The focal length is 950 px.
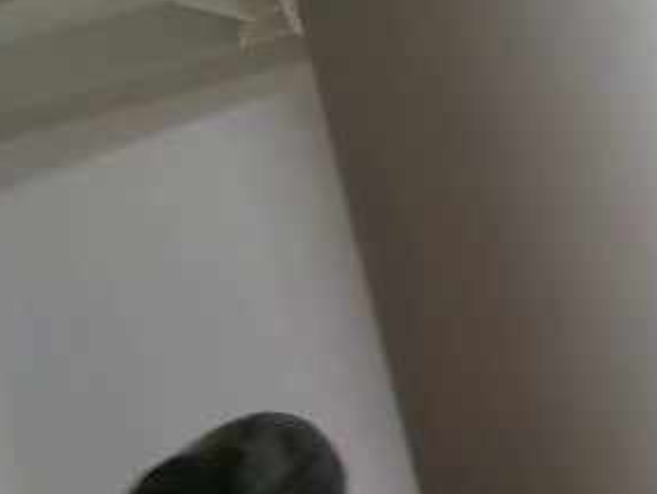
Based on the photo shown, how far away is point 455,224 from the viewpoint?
0.061 m

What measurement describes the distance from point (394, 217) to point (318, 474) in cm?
3.0

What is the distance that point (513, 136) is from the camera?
0.197 ft

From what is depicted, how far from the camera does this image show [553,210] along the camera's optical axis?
5.9 centimetres

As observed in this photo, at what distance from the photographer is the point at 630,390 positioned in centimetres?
5.7

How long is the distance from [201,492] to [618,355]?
0.036 m

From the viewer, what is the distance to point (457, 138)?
0.061 meters

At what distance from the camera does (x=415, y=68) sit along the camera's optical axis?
2.47 inches

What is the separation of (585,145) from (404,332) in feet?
0.057

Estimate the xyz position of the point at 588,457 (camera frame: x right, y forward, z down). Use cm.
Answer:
(1.6, 5.6, 1.3)

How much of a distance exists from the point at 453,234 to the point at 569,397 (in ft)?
0.043

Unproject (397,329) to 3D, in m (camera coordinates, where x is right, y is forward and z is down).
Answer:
(0.005, 0.065, 0.006)

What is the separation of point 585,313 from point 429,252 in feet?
0.037

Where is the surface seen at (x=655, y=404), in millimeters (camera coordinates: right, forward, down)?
(21, 56, 10)

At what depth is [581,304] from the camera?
0.058 meters

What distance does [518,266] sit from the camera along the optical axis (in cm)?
5.9

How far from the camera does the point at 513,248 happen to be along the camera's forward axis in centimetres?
5.9
